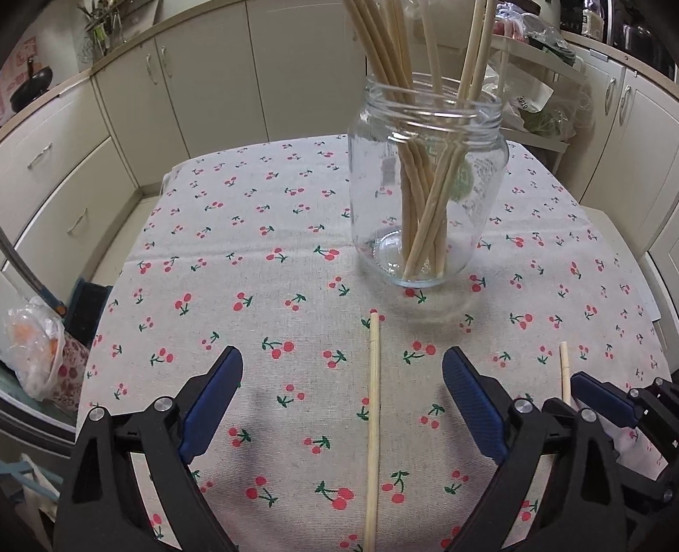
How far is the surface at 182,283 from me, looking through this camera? 17.8 cm
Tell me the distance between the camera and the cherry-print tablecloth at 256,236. 20.5 cm
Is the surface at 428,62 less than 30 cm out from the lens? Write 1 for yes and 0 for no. 0
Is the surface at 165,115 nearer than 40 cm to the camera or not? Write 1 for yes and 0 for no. 0
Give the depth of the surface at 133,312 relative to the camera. 16.1 cm
